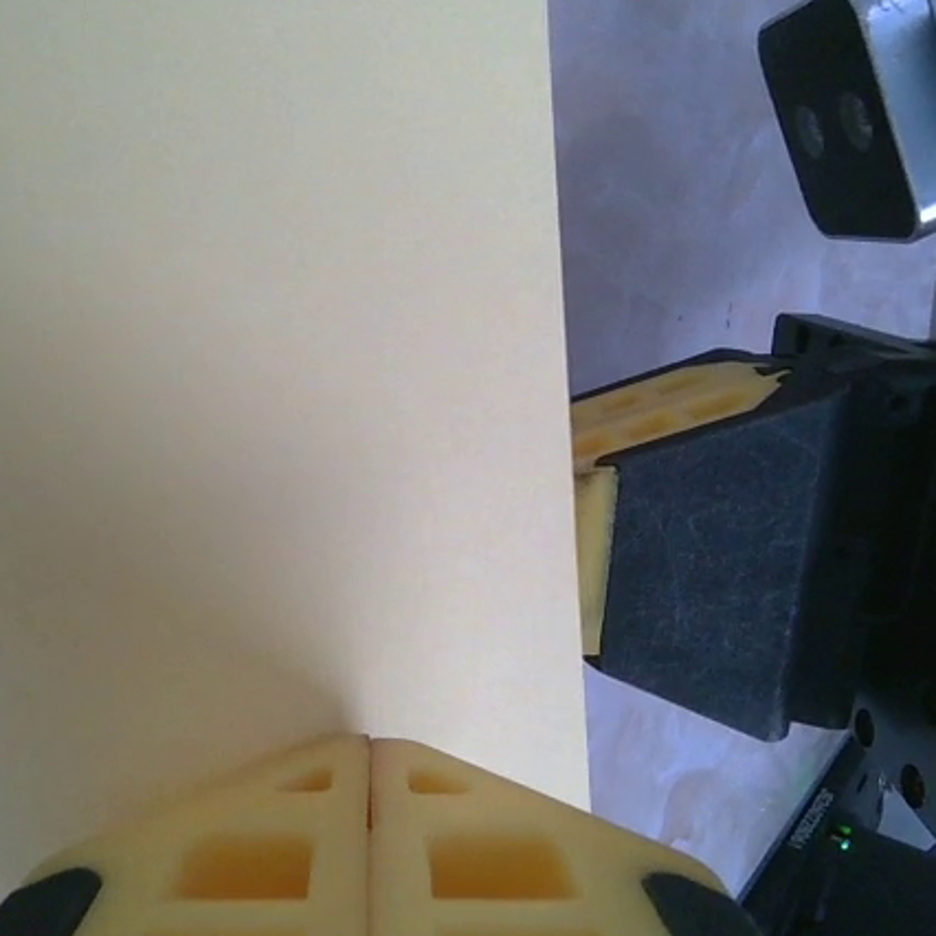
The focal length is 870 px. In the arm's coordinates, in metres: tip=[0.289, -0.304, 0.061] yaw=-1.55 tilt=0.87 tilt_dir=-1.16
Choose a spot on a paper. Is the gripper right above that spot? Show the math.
Paper: at (141, 244)
Where the gripper would land: (135, 669)
Error right in the picture ≈ -0.016 m
Error up in the picture ≈ 0.056 m
Picture right, in the arm's axes = (cos(yaw), sin(yaw)) = (cos(-1.55), sin(-1.55)) = (0.021, -1.000)
Picture up, in the arm's axes = (-sin(yaw), cos(yaw)) = (1.000, 0.021)
Move = error right · picture right + error up · picture up = -0.016 · (0.021, -1.000) + 0.056 · (1.000, 0.021) = (0.056, 0.017) m
Target = tip + move = (0.289, -0.304) + (0.056, 0.017) = (0.345, -0.287) m
Length of the move = √(0.056² + 0.017²) = 0.059 m
Lined up (within 0.02 m)? 0.059 ≥ 0.02, so no
